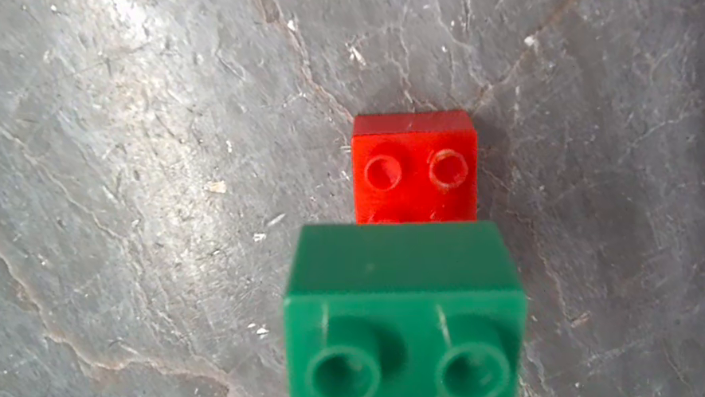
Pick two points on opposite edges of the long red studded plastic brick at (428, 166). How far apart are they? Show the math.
Actual size ≈ 3.1 cm
Edges: (354, 169), (476, 165)
Size in the image = √((476 − 354)² + (169 − 165)²) = 122 px
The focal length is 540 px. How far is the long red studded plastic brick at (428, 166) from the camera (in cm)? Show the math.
Depth = focal length × actual size ÷ size in the image = 540 × 3.1 ÷ 122 = 13.7 cm
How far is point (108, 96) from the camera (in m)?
0.147
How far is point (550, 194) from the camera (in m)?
0.158
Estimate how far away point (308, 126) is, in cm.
15.0
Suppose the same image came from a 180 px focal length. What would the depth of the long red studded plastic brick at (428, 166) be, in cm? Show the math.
Depth = focal length × actual size ÷ size in the image = 180 × 3.1 ÷ 122 = 4.6 cm
